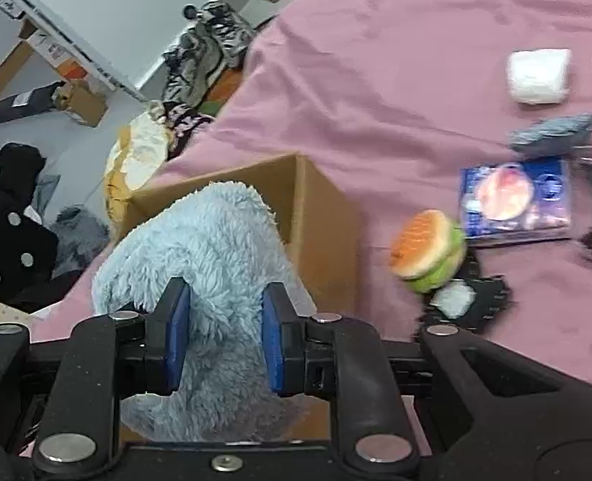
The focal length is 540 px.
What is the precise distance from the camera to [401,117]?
401 mm

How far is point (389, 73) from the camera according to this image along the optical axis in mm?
431

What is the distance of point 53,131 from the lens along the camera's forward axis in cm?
164.8

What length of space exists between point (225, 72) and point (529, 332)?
1190mm

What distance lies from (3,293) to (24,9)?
2.700ft

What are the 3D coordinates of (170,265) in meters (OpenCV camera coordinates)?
(-0.036, 0.008, 0.151)

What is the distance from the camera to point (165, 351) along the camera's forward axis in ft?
0.325

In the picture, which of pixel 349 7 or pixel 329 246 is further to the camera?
pixel 349 7

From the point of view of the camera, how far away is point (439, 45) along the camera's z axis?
413mm

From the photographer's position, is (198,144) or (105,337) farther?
(198,144)

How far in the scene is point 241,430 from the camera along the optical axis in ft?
0.478

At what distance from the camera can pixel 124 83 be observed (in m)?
1.419

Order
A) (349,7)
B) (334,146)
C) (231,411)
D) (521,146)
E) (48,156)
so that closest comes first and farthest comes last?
1. (231,411)
2. (521,146)
3. (334,146)
4. (349,7)
5. (48,156)

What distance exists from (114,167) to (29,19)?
72.4 cm

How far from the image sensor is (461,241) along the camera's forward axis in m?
0.308

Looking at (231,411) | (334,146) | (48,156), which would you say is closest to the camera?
(231,411)

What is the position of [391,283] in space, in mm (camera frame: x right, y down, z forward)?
(64, 30, 355)

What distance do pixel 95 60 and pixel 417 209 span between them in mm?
1312

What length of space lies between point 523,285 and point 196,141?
0.344 meters

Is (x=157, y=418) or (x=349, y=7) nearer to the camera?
(x=157, y=418)

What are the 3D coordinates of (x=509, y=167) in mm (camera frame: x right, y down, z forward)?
(136, -42, 321)

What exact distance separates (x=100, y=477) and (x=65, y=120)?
1.805 metres

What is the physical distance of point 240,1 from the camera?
1.396 meters
